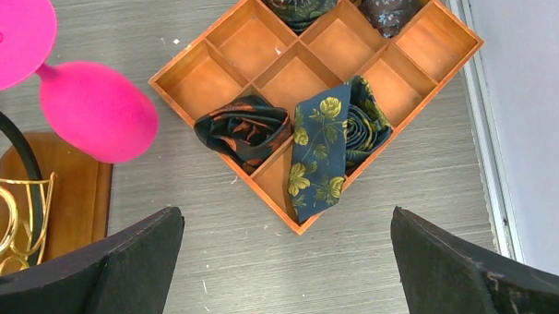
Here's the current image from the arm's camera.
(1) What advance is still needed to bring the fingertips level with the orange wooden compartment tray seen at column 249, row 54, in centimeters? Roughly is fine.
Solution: Looks like 36 centimeters.
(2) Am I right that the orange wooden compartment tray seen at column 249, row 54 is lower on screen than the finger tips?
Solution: No.
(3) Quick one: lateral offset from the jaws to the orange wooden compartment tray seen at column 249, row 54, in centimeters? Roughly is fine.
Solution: Should be 5 centimeters to the left.
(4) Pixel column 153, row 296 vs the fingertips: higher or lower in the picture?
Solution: In the picture, pixel column 153, row 296 appears lower than the fingertips.
